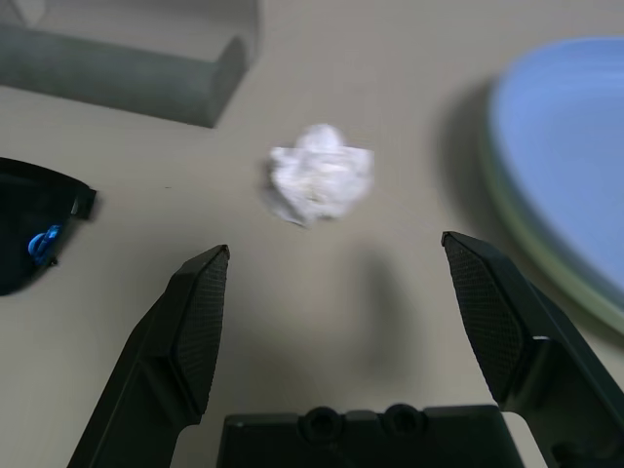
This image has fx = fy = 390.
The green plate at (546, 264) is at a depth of 16 cm.
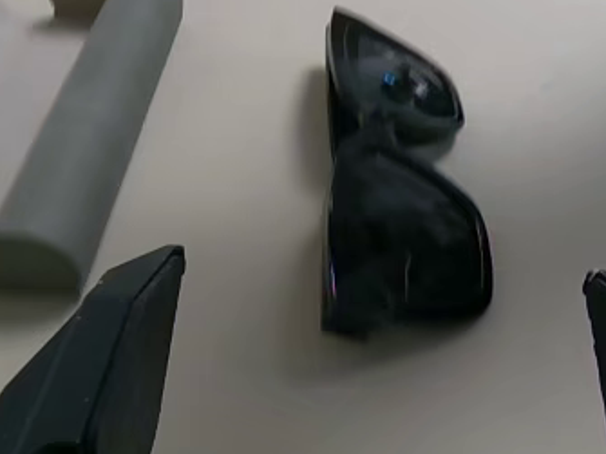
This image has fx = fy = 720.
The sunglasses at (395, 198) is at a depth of 22 cm.
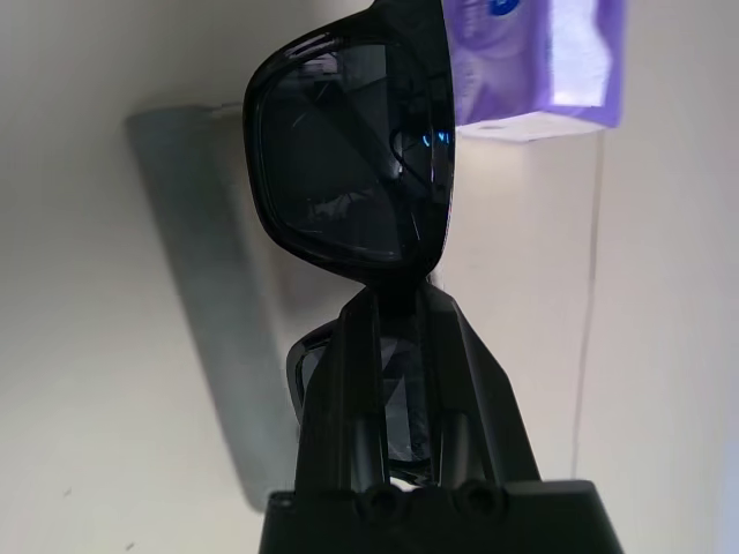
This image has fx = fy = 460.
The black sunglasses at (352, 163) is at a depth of 12 cm.
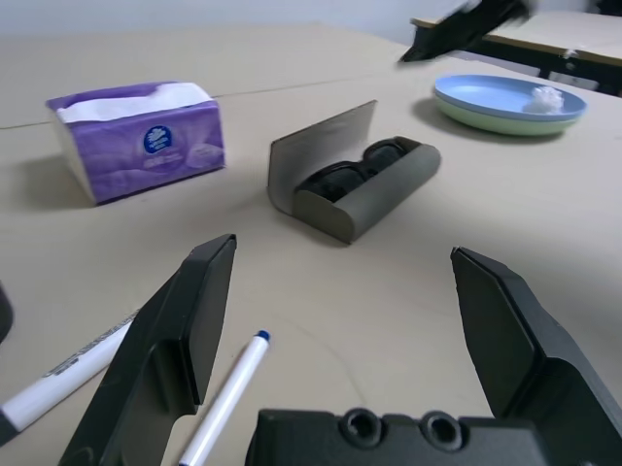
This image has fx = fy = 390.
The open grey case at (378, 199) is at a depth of 30 cm.
